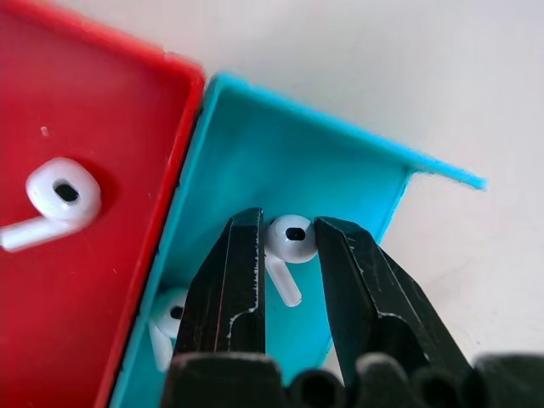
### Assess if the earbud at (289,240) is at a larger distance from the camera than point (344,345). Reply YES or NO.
YES

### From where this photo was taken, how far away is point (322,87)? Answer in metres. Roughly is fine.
0.10 metres

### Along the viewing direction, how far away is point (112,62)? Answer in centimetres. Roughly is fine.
8 centimetres

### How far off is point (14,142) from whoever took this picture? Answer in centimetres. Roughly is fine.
9 centimetres

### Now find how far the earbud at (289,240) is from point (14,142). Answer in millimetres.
78 millimetres

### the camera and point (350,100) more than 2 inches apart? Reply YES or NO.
YES

